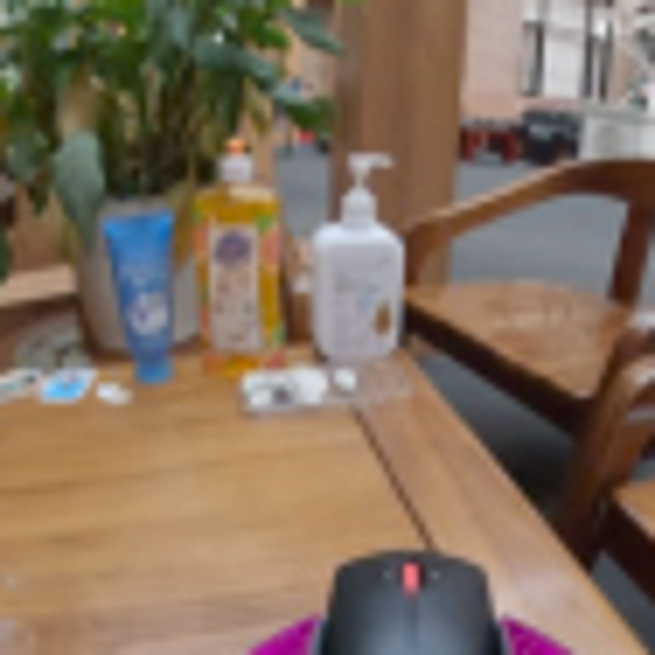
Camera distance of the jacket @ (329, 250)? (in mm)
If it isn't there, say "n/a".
n/a
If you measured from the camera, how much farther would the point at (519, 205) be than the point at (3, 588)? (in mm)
1081
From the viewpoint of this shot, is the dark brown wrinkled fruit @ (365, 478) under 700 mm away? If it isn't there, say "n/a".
n/a
